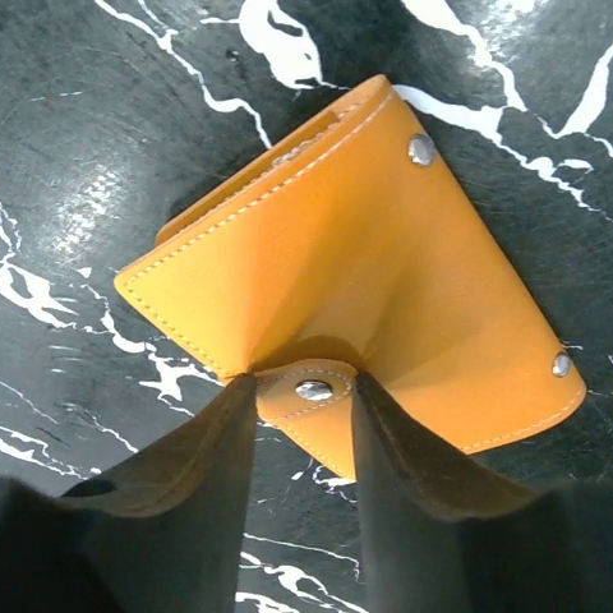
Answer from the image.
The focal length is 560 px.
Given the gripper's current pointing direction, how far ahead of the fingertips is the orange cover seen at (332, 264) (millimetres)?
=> ~8 mm.
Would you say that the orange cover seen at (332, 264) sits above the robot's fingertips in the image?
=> Yes.
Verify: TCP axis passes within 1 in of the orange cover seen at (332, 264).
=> No.
